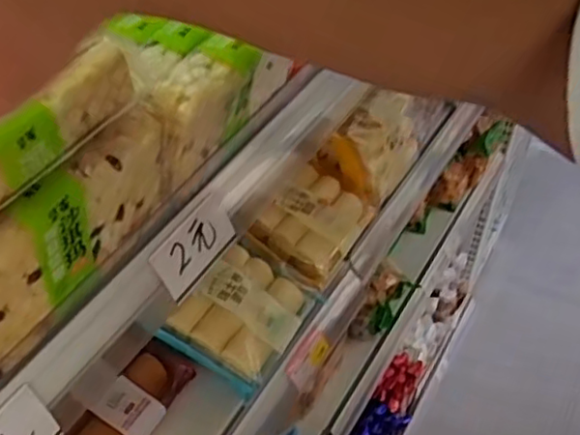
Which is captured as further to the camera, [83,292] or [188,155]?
[188,155]

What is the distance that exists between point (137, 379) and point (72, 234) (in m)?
0.332

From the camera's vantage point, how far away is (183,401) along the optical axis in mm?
607

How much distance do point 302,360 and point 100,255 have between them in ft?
1.253

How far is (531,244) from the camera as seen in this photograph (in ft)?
6.692

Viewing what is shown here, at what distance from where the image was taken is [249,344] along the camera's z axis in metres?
0.630

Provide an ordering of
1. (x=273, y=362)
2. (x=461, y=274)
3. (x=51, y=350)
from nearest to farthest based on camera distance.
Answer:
(x=51, y=350) < (x=273, y=362) < (x=461, y=274)

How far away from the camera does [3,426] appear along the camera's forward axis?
0.967 feet

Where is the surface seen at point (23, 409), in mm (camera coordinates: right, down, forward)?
(-134, 97, 304)

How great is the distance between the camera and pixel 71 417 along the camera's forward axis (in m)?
0.545

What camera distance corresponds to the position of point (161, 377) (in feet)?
1.999

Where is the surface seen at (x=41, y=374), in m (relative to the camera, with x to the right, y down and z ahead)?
(-0.129, 0.081, 0.315)

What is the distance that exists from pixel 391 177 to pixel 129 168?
0.565 meters

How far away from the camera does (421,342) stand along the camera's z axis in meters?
1.569

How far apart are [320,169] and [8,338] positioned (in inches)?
22.40

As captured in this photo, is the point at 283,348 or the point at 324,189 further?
the point at 324,189

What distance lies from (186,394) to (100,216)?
1.113 feet

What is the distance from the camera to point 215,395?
0.625m

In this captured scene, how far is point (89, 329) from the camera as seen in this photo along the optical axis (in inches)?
13.44

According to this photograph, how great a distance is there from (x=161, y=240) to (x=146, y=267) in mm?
20

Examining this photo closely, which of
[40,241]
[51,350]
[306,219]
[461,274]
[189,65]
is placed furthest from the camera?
[461,274]

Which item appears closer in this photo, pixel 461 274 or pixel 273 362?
pixel 273 362

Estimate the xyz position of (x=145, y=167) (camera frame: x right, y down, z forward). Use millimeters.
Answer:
(-80, -27, 346)
